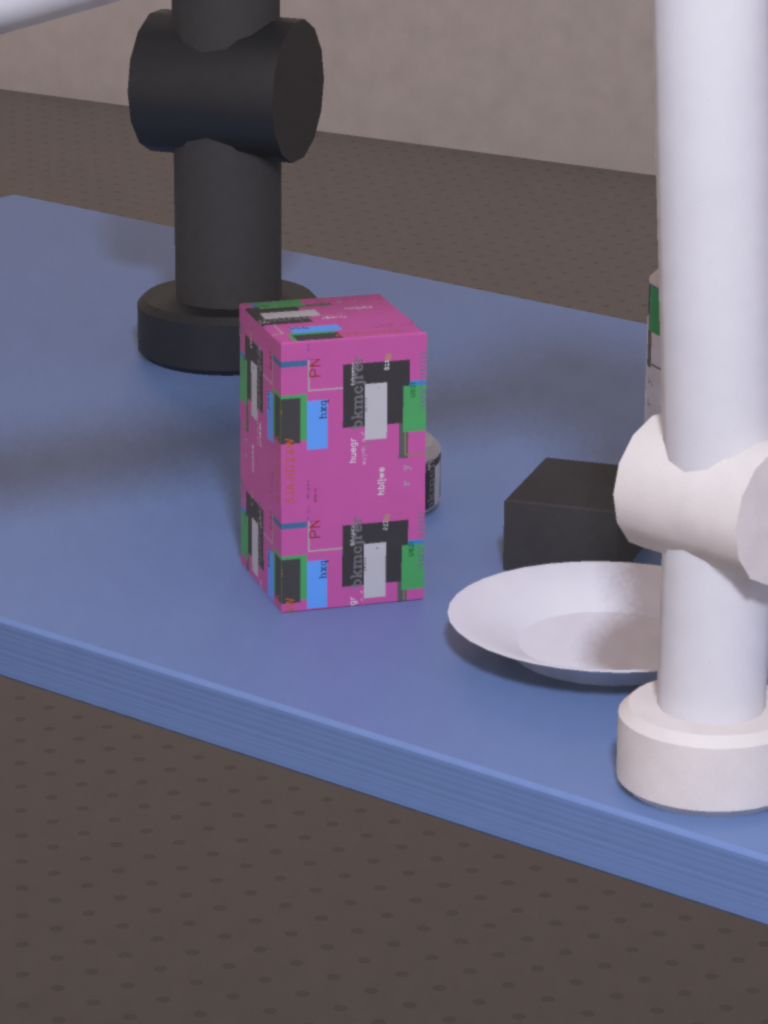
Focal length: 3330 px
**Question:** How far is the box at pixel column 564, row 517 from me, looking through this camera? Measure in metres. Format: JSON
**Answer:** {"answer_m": 1.60}

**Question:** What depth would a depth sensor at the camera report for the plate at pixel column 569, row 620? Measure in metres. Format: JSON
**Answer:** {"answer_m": 1.54}

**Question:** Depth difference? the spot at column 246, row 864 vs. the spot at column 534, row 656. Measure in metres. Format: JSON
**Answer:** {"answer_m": 1.37}

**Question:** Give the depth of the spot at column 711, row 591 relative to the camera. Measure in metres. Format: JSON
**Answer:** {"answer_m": 1.32}

